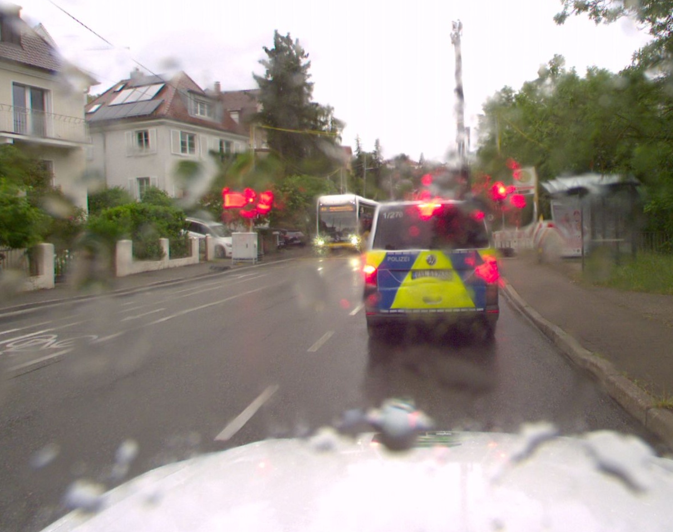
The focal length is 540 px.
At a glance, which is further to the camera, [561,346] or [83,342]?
[83,342]

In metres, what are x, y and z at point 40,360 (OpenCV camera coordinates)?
(-3.47, 1.08, 7.12)

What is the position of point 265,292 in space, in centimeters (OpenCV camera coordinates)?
(-160, 61, 1347)

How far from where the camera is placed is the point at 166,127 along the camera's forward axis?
3592cm

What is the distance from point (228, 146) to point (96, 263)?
2188cm

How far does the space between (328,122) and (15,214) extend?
51355 millimetres

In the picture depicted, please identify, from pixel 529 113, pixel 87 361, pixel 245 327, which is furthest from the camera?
pixel 529 113

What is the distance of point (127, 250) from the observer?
61.8ft

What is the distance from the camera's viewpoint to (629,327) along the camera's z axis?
6808 millimetres

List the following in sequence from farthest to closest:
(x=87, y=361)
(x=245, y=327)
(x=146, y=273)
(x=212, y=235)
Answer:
(x=212, y=235)
(x=146, y=273)
(x=245, y=327)
(x=87, y=361)

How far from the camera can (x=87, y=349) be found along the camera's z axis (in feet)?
24.6

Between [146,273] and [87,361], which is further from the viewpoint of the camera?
[146,273]

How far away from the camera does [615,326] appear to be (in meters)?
6.99

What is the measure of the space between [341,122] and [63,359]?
196 ft

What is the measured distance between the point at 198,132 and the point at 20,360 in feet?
109

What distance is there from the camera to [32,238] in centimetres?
1505

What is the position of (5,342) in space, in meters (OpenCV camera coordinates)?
(-4.45, 1.00, 8.21)

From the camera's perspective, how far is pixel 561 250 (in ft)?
59.5

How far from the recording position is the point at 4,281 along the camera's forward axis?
14.1 meters

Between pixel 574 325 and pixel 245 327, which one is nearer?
pixel 574 325

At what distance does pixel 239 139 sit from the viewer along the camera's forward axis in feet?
139

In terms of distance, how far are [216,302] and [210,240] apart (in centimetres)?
1312

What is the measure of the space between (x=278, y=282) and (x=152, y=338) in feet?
25.6
